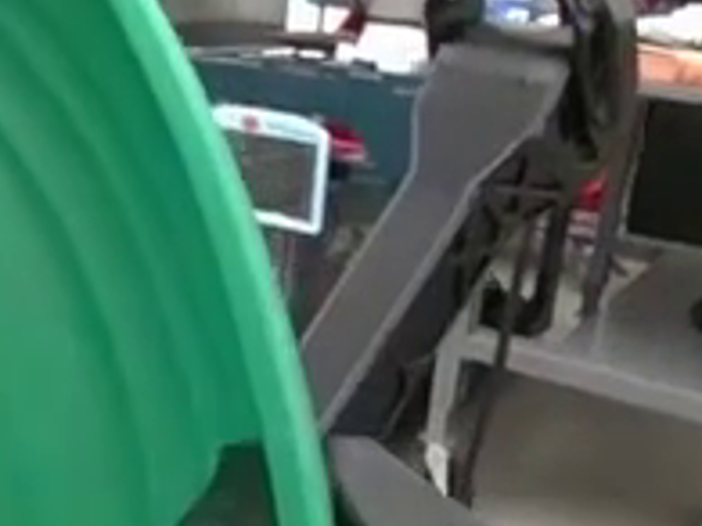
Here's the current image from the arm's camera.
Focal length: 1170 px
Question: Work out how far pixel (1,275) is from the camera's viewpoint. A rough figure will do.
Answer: 13 centimeters.

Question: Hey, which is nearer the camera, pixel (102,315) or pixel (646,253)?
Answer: Pixel (102,315), it seems.

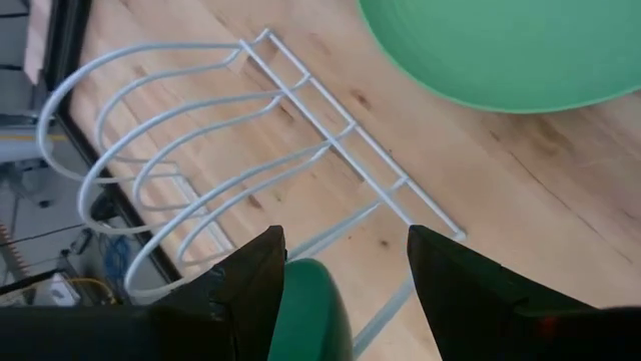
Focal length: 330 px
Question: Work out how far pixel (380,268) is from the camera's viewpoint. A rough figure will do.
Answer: 33 centimeters.

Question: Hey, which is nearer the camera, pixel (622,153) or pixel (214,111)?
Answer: Pixel (622,153), it seems.

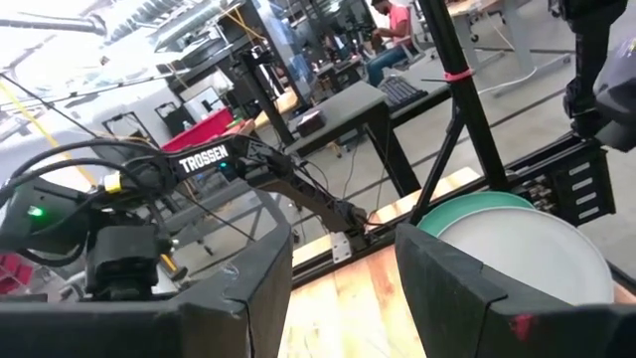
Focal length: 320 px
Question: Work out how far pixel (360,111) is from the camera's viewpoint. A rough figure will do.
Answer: 123 centimeters.

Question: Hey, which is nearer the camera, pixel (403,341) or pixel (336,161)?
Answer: Pixel (403,341), it seems.

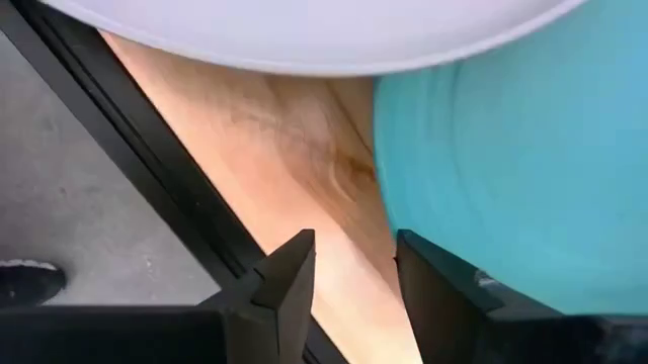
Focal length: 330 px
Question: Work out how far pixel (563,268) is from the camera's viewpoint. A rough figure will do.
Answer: 14 centimeters.

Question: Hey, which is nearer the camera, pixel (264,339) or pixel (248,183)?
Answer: Pixel (264,339), it seems.

